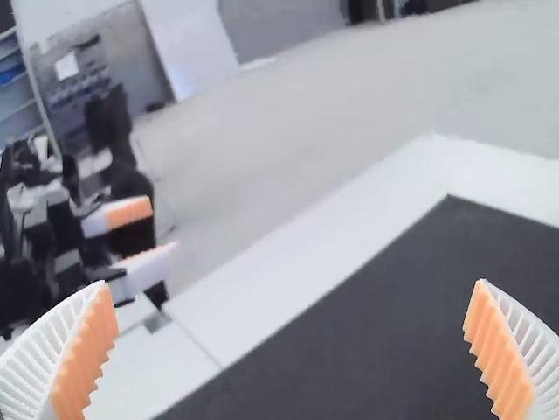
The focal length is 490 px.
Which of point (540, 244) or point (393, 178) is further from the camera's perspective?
point (393, 178)

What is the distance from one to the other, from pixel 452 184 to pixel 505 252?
290 mm

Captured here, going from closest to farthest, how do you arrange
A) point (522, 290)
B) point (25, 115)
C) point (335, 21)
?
point (522, 290) < point (25, 115) < point (335, 21)

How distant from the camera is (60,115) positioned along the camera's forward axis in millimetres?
3627

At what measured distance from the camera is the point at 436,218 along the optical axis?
2.952 feet

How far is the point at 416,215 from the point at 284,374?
1.452ft

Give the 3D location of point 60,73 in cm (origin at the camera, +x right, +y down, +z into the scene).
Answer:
(-192.5, -125.1, 350.9)

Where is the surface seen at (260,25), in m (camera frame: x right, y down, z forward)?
(-0.243, -1.865, 4.284)

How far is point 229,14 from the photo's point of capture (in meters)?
4.112

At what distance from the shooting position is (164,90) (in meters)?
4.035

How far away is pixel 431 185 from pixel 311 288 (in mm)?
393

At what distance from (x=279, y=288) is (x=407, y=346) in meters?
0.282

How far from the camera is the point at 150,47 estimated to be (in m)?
3.849

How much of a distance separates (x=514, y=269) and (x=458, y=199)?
0.268 meters

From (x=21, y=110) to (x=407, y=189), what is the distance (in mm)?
3591

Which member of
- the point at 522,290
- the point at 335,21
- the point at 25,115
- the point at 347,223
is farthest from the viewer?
the point at 335,21

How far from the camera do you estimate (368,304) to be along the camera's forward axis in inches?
29.20

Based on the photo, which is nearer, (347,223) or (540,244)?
(540,244)

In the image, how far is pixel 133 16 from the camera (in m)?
3.673

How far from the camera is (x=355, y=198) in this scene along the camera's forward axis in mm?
1063

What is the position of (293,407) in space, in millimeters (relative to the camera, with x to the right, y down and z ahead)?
(9, 248, 597)

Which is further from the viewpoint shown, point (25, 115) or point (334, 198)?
point (25, 115)

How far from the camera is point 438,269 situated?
2.500ft
